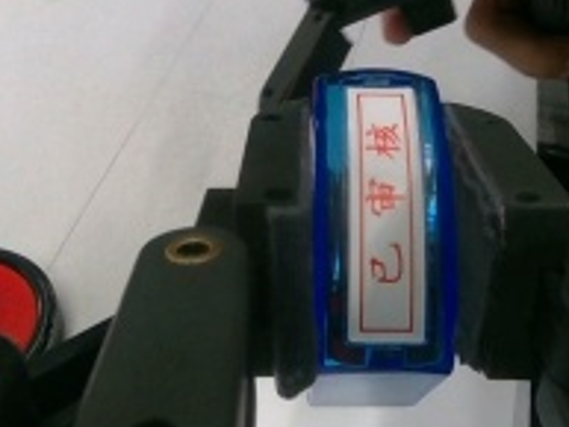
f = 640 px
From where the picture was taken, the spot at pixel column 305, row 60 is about 188 mm away.
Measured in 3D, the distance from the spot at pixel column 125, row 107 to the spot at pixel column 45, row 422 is 273 mm.
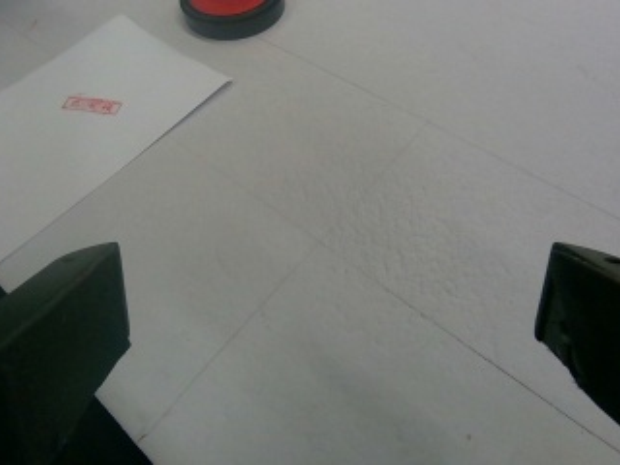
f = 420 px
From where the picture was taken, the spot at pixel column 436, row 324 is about 171 mm away.
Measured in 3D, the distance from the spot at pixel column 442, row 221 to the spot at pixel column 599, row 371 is 120 mm.
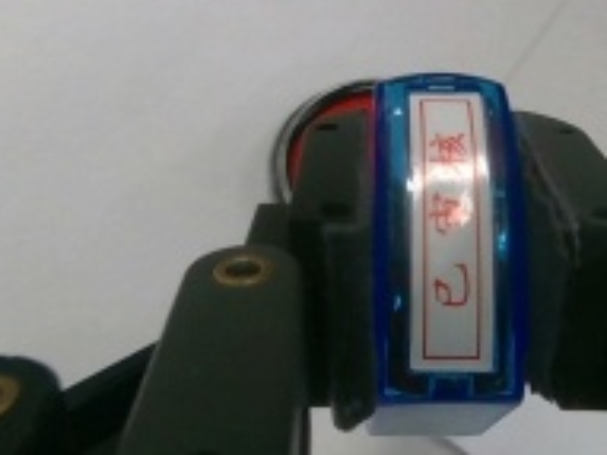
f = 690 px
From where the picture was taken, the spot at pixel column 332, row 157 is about 100 mm away.
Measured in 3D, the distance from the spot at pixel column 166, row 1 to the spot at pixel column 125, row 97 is 43 mm.
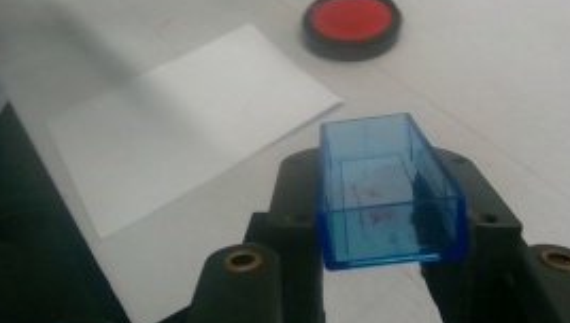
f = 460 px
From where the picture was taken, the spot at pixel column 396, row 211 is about 79 mm away.
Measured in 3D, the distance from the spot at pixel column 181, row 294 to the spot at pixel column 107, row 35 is 225 mm.
